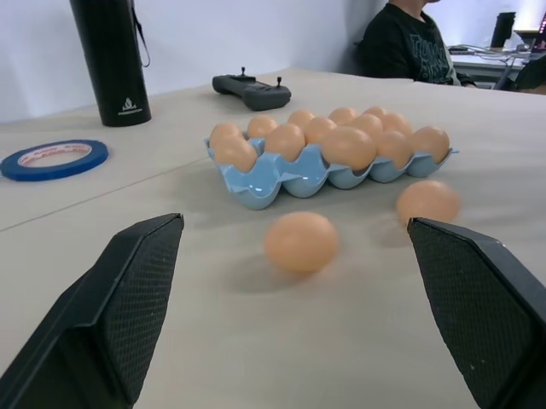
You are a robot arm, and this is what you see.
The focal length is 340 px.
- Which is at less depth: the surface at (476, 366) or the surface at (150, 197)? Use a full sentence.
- Comparing the surface at (476, 366) with the surface at (150, 197), the nearer to the camera is the surface at (476, 366).
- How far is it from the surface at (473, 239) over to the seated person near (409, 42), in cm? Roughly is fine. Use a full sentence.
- The surface at (473, 239) and the seated person near (409, 42) are 123 centimetres apart.
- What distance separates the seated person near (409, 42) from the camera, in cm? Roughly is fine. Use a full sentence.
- The range from the camera to the seated person near (409, 42) is 109 centimetres.
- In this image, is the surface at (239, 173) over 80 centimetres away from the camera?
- No.
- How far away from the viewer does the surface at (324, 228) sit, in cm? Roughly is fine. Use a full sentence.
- As far as I can tell, the surface at (324, 228) is 21 centimetres from the camera.
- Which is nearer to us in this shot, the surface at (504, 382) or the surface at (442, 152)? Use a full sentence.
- Weighing the surface at (504, 382) against the surface at (442, 152) for camera distance, the nearer is the surface at (504, 382).
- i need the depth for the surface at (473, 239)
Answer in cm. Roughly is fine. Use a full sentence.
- In camera coordinates, the surface at (473, 239) has a depth of 8 centimetres.
